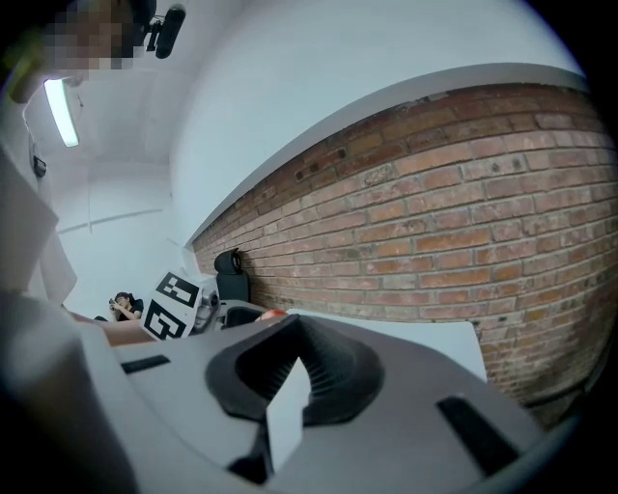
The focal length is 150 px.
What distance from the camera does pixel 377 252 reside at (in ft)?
1.473

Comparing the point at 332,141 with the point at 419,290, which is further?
the point at 332,141

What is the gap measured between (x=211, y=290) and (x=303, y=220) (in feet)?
1.493

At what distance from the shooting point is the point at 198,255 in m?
1.733

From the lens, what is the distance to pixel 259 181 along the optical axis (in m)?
0.627

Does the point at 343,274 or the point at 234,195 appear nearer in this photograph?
the point at 343,274

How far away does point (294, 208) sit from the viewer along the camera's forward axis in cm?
60.7

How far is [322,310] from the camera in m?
0.634

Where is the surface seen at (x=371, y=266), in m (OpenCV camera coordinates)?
(0.212, 0.073, 0.470)

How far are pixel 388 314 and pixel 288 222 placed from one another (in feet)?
1.795

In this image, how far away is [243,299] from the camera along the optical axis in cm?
75.6

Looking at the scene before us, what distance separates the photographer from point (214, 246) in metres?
1.251

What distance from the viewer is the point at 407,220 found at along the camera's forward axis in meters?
0.377

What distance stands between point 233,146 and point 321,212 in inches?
19.99

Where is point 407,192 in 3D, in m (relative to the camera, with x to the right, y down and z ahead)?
(0.281, -0.152, 0.359)

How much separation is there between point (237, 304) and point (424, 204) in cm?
51.1

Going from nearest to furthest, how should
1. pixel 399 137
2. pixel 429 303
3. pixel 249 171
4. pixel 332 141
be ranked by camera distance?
pixel 399 137 → pixel 429 303 → pixel 332 141 → pixel 249 171
